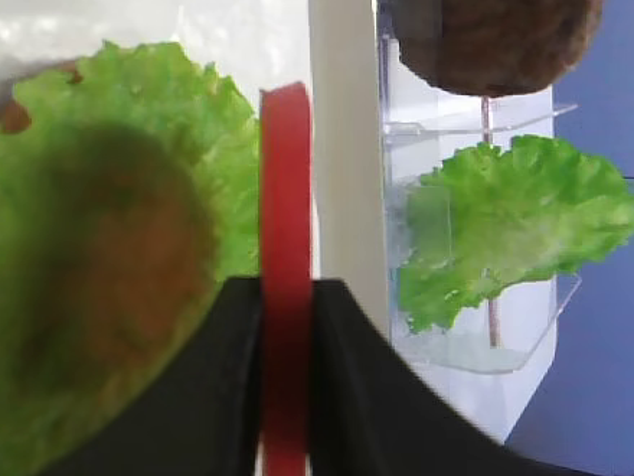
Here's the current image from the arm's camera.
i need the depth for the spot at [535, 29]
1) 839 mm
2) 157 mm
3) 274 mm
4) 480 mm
3)
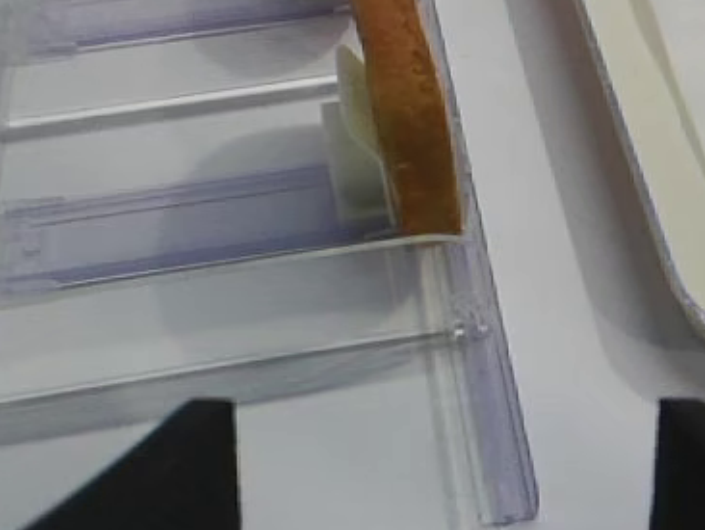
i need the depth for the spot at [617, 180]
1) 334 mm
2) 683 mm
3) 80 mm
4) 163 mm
1)
